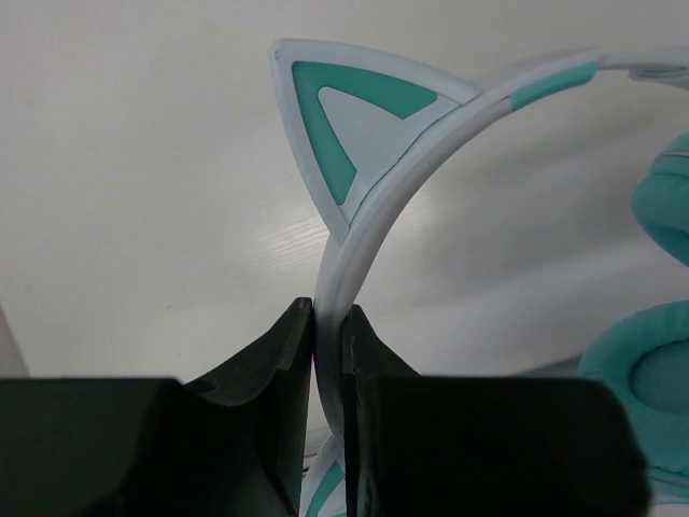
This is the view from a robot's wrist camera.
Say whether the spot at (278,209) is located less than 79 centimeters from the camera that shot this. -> Yes.
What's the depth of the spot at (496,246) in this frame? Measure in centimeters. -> 33.9 centimeters.
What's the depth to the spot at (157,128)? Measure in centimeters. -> 40.2 centimeters.
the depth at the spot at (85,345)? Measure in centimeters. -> 45.7 centimeters.
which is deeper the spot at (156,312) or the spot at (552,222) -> The spot at (156,312).
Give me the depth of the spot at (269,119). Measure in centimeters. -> 37.3 centimeters.
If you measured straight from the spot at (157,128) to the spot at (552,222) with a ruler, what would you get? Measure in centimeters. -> 36.2 centimeters.
